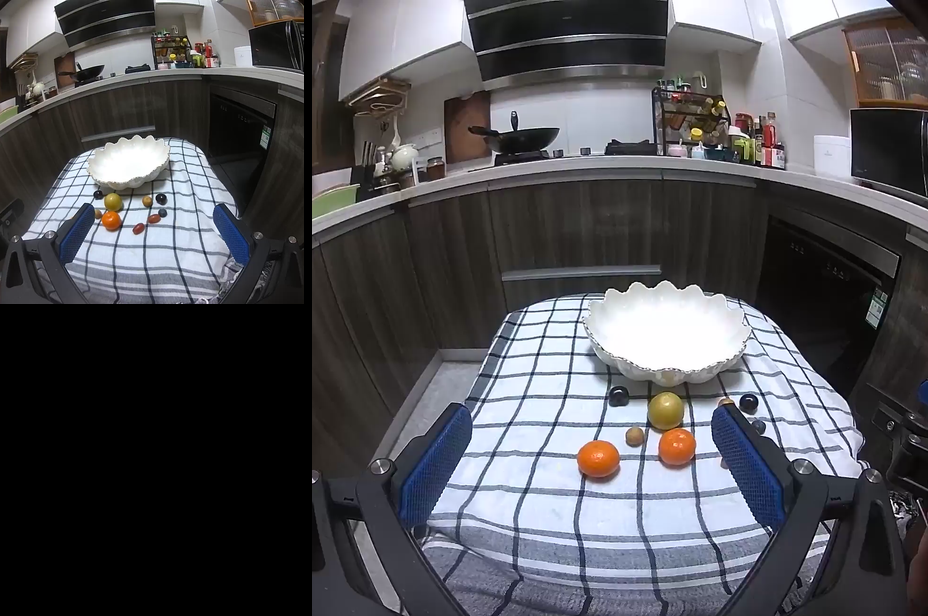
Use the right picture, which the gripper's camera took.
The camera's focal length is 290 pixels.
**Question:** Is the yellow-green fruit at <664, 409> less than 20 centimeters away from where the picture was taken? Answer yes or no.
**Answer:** no

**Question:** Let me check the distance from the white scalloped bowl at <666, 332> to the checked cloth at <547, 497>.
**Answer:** My estimate is 37.5 centimeters.

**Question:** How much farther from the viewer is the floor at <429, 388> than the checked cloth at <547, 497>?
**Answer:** The floor at <429, 388> is farther by 75.7 centimeters.

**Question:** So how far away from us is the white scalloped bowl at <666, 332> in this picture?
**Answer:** Estimated at 55.4 centimeters.

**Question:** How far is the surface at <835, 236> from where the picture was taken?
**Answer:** The camera is 59.4 centimeters from the surface at <835, 236>.

